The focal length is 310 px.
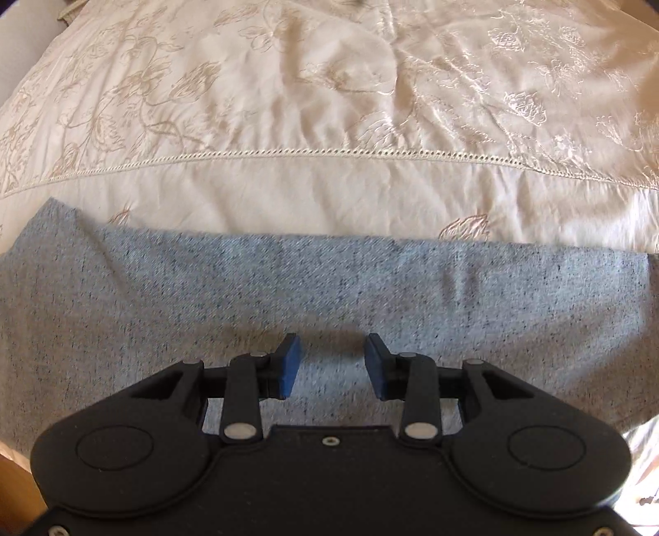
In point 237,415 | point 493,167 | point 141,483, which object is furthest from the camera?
point 493,167

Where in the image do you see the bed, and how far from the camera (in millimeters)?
(329, 103), 231 millimeters

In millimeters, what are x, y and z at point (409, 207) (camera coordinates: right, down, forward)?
(51, -43, 204)

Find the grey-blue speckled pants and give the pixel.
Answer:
(312, 284)

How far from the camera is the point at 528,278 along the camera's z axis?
186 mm

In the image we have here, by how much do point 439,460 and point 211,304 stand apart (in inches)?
6.59

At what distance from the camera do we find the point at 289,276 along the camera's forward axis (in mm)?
186

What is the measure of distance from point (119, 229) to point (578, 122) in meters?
0.447

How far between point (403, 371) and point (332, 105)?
21.4cm

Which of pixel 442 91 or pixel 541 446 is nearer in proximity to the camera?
pixel 541 446

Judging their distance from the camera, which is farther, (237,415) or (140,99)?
(140,99)

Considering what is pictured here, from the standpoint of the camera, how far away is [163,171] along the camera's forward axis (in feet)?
0.731

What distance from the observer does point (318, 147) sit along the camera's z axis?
8.66 inches

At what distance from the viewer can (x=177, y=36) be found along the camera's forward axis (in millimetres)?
272

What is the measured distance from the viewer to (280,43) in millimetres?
256

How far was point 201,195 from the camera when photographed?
0.704ft

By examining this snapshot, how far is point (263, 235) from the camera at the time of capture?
7.45 inches

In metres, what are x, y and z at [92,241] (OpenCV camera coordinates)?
(-0.194, -0.023, 0.193)

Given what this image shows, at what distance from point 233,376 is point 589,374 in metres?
0.246
